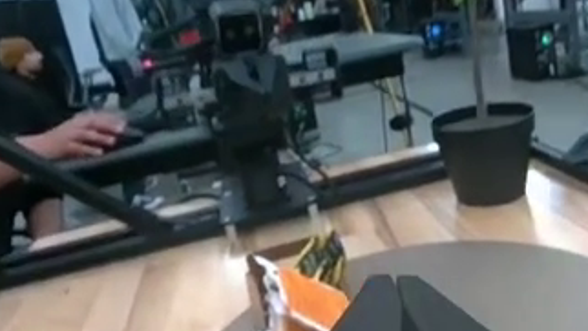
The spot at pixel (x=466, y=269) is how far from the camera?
Maybe 21.1 inches.
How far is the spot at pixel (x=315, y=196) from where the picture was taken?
I'd say 30.0 inches.
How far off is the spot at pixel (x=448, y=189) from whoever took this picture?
I'd estimate 29.3 inches.
